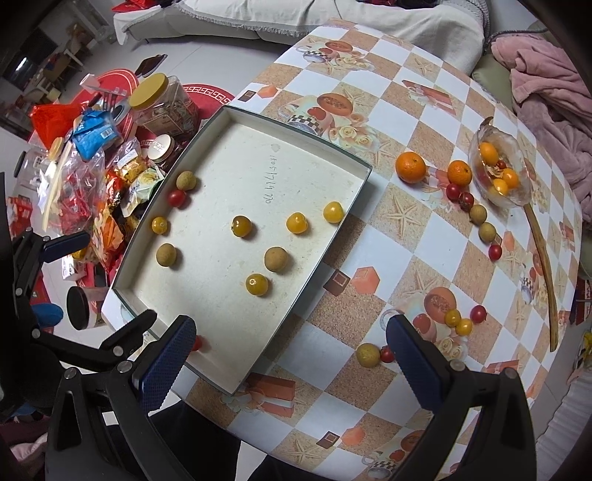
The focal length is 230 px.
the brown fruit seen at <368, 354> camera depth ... 21.1 centimetres.
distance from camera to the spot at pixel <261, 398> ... 23.5 centimetres.
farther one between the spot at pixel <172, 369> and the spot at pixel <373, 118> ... The spot at pixel <373, 118>.
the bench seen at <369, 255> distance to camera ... 24.4 centimetres.
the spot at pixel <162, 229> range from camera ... 25.6 centimetres.
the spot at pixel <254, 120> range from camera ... 25.5 centimetres.
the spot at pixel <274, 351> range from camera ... 24.2 centimetres.
